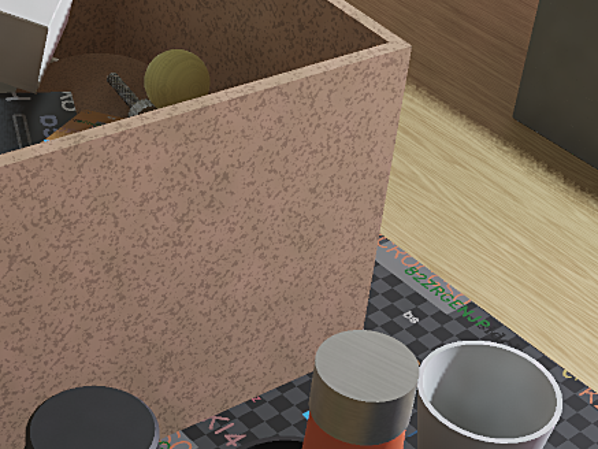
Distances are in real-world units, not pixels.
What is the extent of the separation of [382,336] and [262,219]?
32.4 centimetres

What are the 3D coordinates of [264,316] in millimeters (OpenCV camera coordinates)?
(-20, 53, 750)

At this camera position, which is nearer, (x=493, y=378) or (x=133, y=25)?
(x=493, y=378)

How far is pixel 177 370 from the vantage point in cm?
72.7

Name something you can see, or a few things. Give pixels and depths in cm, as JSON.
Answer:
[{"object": "box", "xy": [3, 6], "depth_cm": 73.8}, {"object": "ball", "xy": [175, 78], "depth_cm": 77.1}, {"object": "cup", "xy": [483, 407], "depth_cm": 75.0}]

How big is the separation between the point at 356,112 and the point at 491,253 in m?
1.366

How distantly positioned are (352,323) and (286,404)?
0.218ft

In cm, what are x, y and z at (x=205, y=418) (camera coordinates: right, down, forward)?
(-5.5, 11.4, 76.8)

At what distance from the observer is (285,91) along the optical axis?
0.659 metres

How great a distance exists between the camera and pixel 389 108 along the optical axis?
0.718 meters

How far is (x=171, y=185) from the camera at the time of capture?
2.115 feet

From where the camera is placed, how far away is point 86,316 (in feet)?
2.159

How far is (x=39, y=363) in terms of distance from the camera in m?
0.655

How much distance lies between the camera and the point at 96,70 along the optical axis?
0.847 meters

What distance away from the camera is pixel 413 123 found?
2.327 metres

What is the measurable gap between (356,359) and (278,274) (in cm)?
36.4
